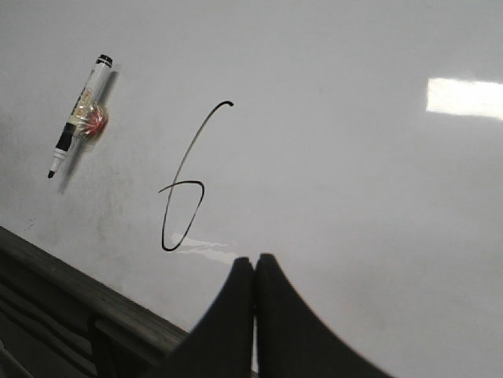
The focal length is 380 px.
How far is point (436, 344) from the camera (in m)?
0.214
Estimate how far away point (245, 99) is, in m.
0.331
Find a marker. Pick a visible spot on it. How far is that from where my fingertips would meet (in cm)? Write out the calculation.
Where the fingertips would meet: at (256, 285), depth ~ 11.7 cm
Marker: at (98, 76), depth ~ 40.9 cm
Ahead = object depth - fingertip depth = 40.9 - 11.7 = 29.2 cm
Right of the fingertips ~ -16.5 cm
Down from the fingertips ~ -14.1 cm
Total distance = sqrt(ahead**2 + right**2 + down**2) = sqrt(29.2**2 + (-16.5)**2 + (-14.1)**2) = 36.4 cm
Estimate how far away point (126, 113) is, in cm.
40.2
